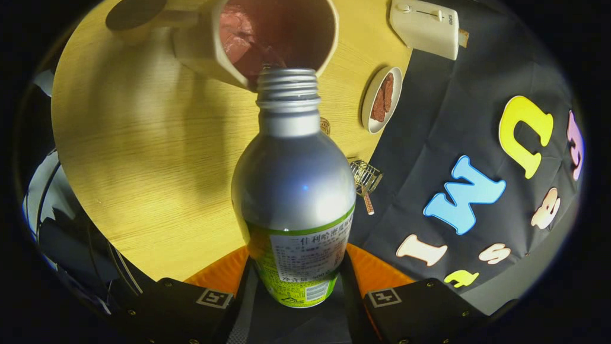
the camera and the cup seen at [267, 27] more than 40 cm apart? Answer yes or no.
No.

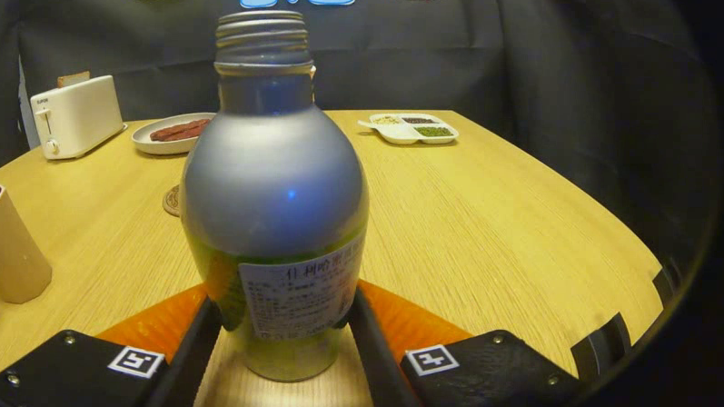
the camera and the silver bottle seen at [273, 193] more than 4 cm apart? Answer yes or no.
Yes.

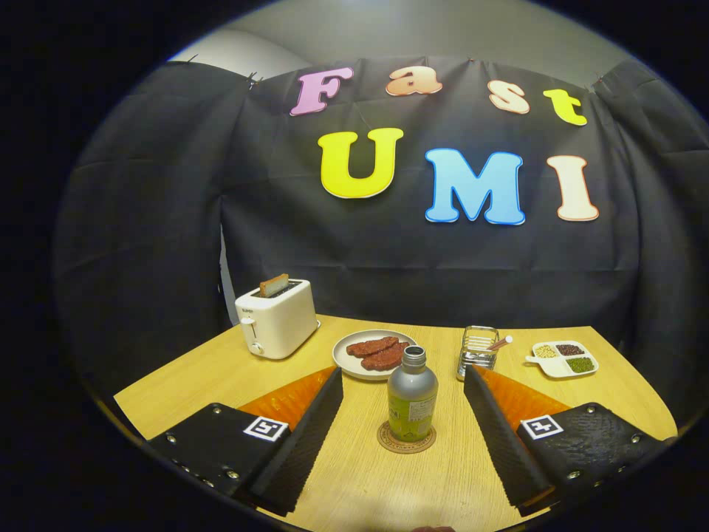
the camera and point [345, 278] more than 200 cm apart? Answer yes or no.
No.

